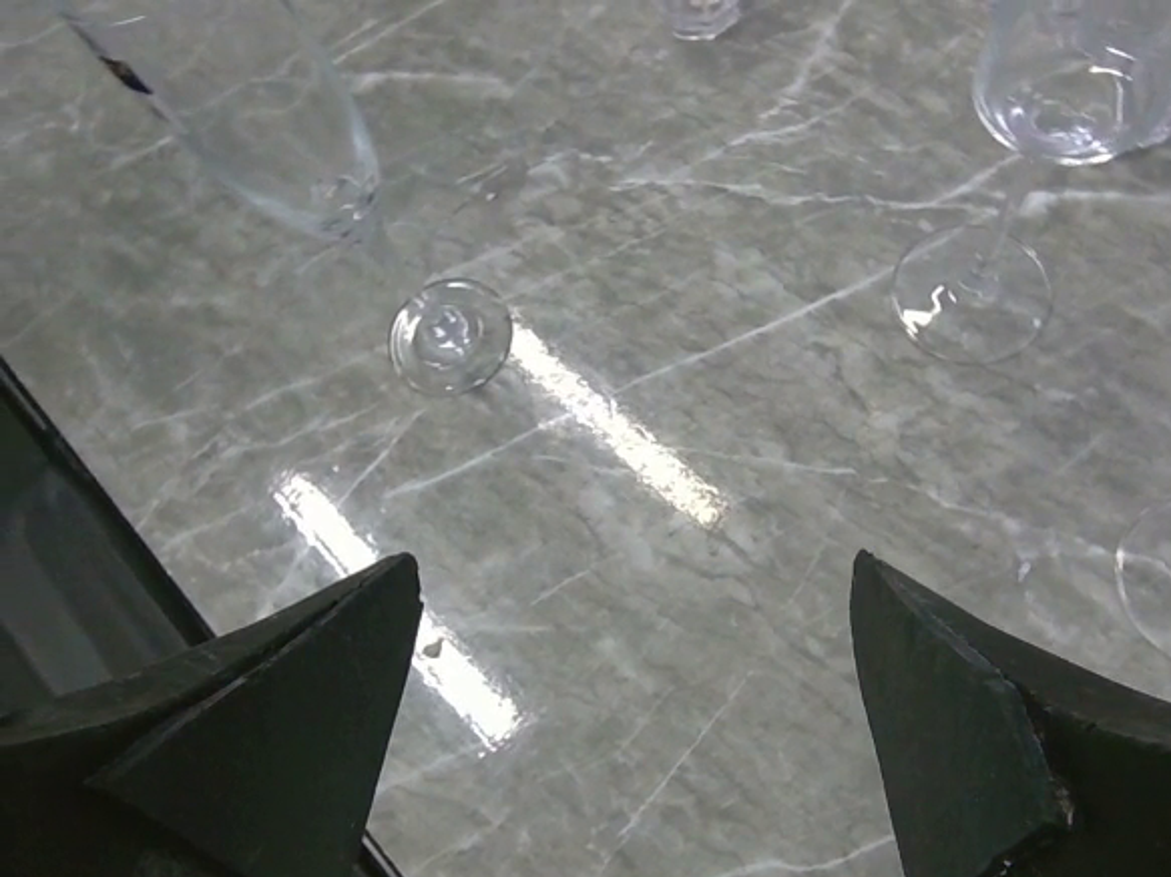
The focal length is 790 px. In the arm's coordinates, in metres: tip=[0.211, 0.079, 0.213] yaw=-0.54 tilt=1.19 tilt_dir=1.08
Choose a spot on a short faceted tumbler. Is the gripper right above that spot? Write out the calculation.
Short faceted tumbler: at (1087, 81)
Spot straight below the gripper: (712, 663)
Gap right in the image ≈ 0.132 m
Gap up in the image ≈ 0.167 m
Image right, in the arm's axes = (cos(yaw), sin(yaw)) = (cos(-0.54), sin(-0.54)) = (0.858, -0.514)
Image up, in the arm's axes = (-sin(yaw), cos(yaw)) = (0.514, 0.858)
Move = gap right × image right + gap up × image up = 0.132 × (0.858, -0.514) + 0.167 × (0.514, 0.858) = (0.199, 0.075) m
Target = tip + move = (0.211, 0.079) + (0.199, 0.075) = (0.410, 0.154) m
Length of the move = √(0.199² + 0.075²) = 0.213 m
Lined up (within 0.02 m)? 0.213 ≥ 0.02, so no
